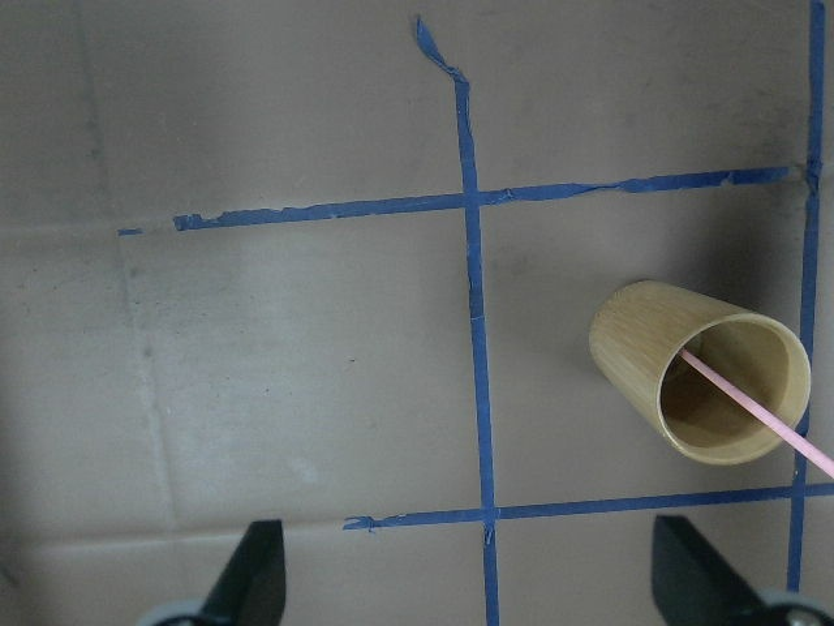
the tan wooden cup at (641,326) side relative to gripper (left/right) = right
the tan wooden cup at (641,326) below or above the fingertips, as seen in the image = above
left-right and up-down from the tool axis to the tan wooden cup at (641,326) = right by 11.8 cm / up by 3.2 cm
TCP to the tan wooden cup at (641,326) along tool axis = 19.8 cm
